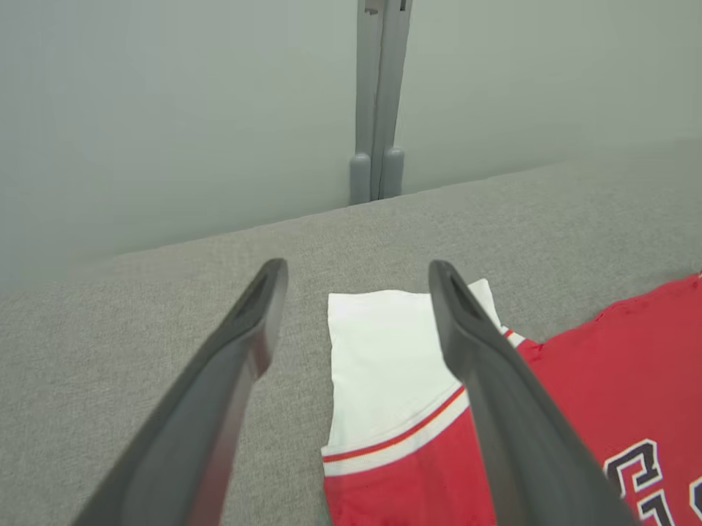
> The metal post at (379, 103): more than 9 inches from the lens or not?
yes
> What is the distance between the camera and the spot at (216, 112)? Use inches.
20 inches
> Tell me the distance between the metal post at (379, 103) and the spot at (356, 51). Use inches.
4 inches
> i need the depth for the spot at (545, 121)
Use inches.
28 inches
> Tell me which of the spot at (317, 258) and the spot at (356, 51) sits nearer to the lens.
the spot at (317, 258)
> distance camera the spot at (228, 271)
Use inches.
13 inches
> In this picture, how far from the camera is the spot at (245, 163)? Use inches.
23 inches
> What is the distance between the camera and the spot at (302, 156)? Use inches.
24 inches
